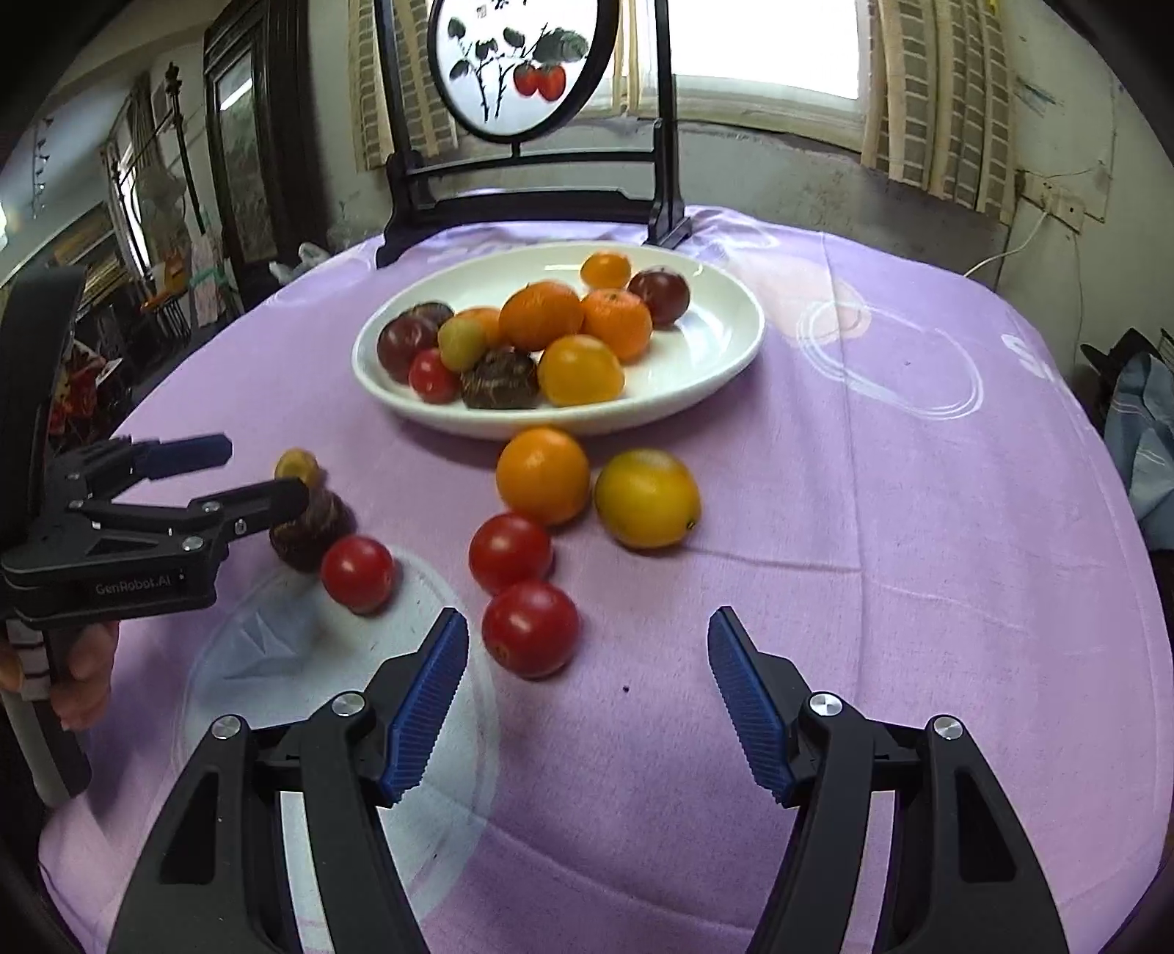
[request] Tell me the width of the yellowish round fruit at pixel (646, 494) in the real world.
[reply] Looks like 3.9 cm.
